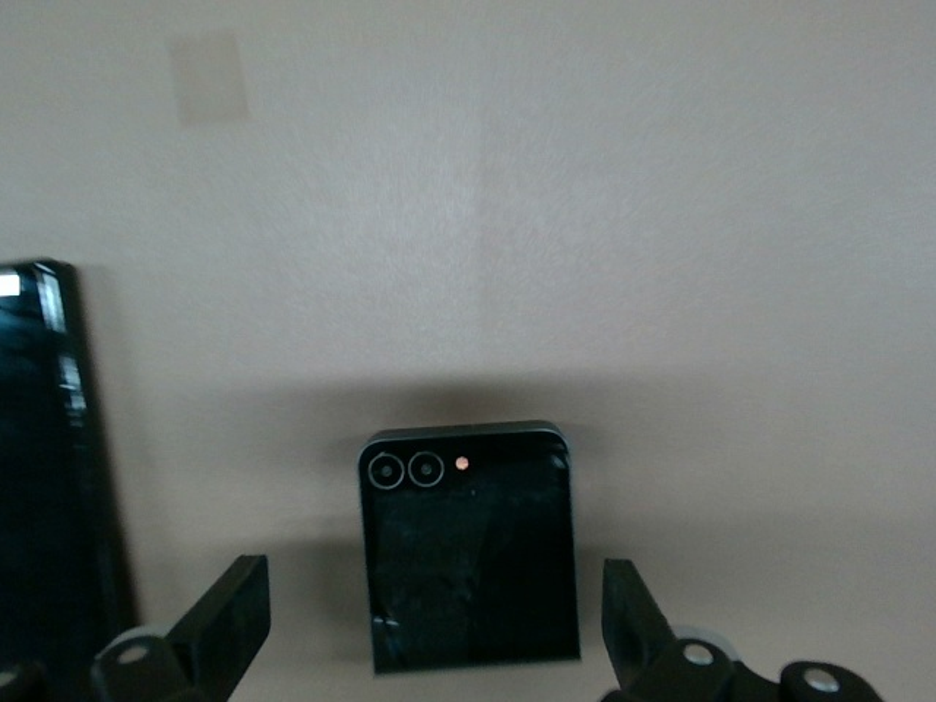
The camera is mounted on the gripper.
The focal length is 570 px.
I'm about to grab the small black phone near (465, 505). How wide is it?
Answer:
About 67 millimeters
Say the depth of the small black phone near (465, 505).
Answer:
About 184 millimeters
